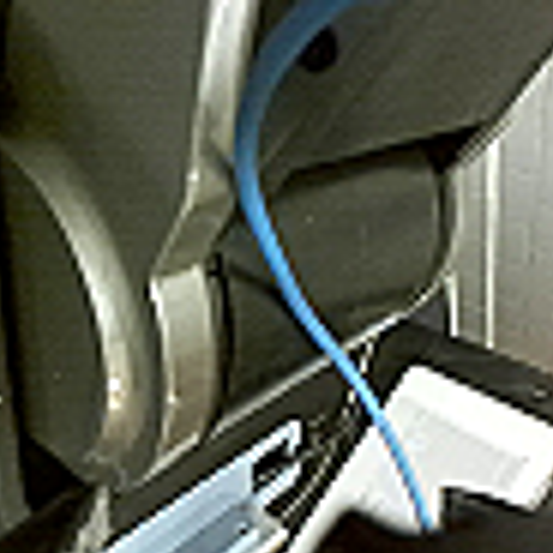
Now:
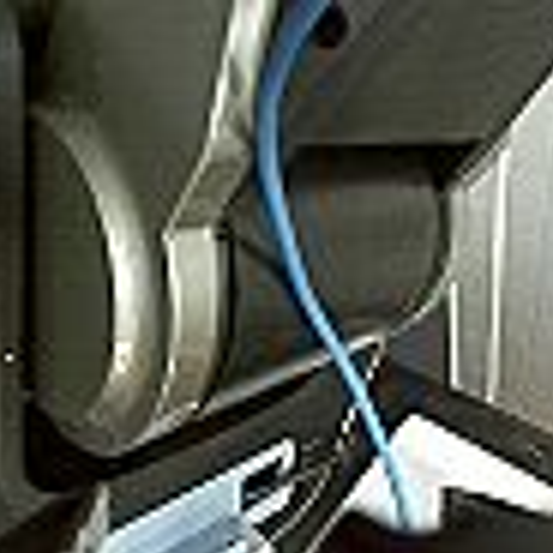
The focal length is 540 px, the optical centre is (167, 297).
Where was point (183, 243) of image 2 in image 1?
[171, 289]
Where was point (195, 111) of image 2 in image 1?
[171, 146]
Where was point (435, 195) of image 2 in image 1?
[436, 178]
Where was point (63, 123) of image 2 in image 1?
[27, 154]
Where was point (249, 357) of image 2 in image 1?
[250, 380]
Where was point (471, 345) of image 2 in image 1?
[470, 285]
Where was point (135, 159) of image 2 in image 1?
[109, 195]
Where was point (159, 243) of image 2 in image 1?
[144, 287]
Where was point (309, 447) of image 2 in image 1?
[315, 423]
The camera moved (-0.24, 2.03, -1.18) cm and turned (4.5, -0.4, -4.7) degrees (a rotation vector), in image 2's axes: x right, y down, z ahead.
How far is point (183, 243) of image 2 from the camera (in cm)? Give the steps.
Match in image 1: (171, 289)
Lens distortion: small
Corrected for the turn = (171, 289) rotated by (-4.5, 0.4, 4.7) degrees = (174, 332)
Disparity in y = 332 - 243 = 89 px
Pixels from centre = 332 - 297 = 35 px
Depth = (focal length * move down - pixels from centre * move ahead) / disparity = (540 * 2.03 - 35 * (-1.18)) / 89 = (1096.2 - (-41.3)) / 89 = 1137.5 / 89 = 12.8 cm
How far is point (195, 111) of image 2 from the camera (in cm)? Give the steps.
Match in image 1: (171, 146)
Lens distortion: small
Corrected for the turn = (171, 146) rotated by (-4.5, 0.4, 4.7) degrees = (185, 192)
Disparity in y = 192 - 111 = 81 px
Pixels from centre = 192 - 297 = -105 px
Depth = (focal length * move down - pixels from centre * move ahead) / disparity = (540 * 2.03 - (-105) * (-1.18)) / 81 = (1096.2 - 123.9) / 81 = 972.3 / 81 = 12.0 cm
